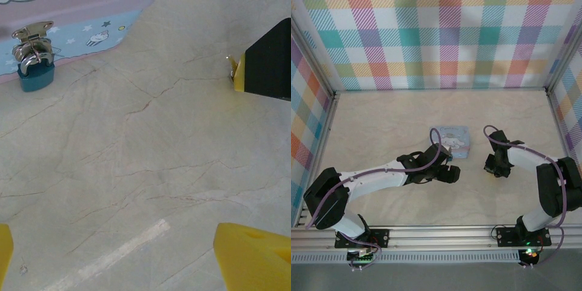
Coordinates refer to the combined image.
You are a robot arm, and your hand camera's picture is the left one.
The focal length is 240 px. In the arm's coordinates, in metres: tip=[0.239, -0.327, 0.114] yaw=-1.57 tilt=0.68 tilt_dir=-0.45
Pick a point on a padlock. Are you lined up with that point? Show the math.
Padlock: at (36, 67)
Where the gripper would land if lowered vertically: (71, 210)
Gap right in the picture ≈ -0.030 m
Gap up in the picture ≈ 0.095 m
Picture right, in the arm's axes = (cos(yaw), sin(yaw)) = (cos(-1.57), sin(-1.57)) = (0.001, -1.000)
Picture up, in the arm's axes = (-sin(yaw), cos(yaw)) = (1.000, 0.001)
Move = gap right × picture right + gap up × picture up = -0.030 × (0.001, -1.000) + 0.095 × (1.000, 0.001) = (0.095, 0.030) m
New position = tip + move = (0.239, -0.327) + (0.095, 0.030) = (0.334, -0.297) m
Length of the move = √(0.095² + 0.030²) = 0.100 m
Lined up (within 0.02 m)? 0.100 ≥ 0.02, so no
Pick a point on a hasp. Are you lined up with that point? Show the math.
Hasp: at (33, 31)
Where the gripper would land if lowered vertically: (71, 210)
Gap right in the picture ≈ -0.034 m
Gap up in the picture ≈ 0.098 m
Picture right, in the arm's axes = (cos(yaw), sin(yaw)) = (cos(-1.57), sin(-1.57)) = (0.001, -1.000)
Picture up, in the arm's axes = (-sin(yaw), cos(yaw)) = (1.000, 0.001)
Move = gap right × picture right + gap up × picture up = -0.034 × (0.001, -1.000) + 0.098 × (1.000, 0.001) = (0.098, 0.034) m
New position = tip + move = (0.239, -0.327) + (0.098, 0.034) = (0.337, -0.293) m
Length of the move = √(0.098² + 0.034²) = 0.104 m
Lined up (within 0.02 m)? 0.104 ≥ 0.02, so no
